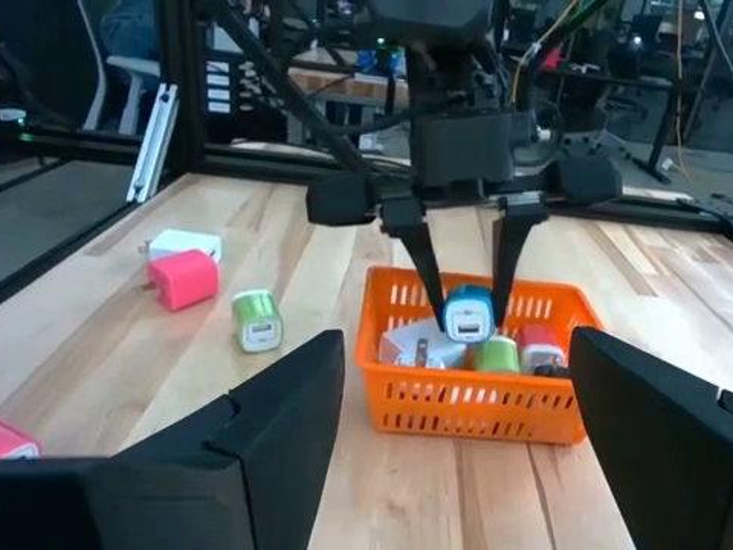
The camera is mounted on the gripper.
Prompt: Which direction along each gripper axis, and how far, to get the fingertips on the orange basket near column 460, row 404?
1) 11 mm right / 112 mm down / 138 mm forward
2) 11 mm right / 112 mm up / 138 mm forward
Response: 1)

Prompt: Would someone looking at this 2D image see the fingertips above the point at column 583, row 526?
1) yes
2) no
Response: 1)

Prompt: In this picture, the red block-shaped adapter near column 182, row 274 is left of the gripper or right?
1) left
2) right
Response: 1)

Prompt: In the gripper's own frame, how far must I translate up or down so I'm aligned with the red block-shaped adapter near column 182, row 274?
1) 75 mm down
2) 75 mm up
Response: 1)

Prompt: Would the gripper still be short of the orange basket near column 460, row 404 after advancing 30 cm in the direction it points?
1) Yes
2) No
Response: 2)

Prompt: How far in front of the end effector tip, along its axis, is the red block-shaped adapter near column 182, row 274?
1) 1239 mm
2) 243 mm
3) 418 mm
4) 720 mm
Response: 2)

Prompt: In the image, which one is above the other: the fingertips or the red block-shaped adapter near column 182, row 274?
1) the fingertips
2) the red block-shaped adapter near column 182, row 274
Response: 2)

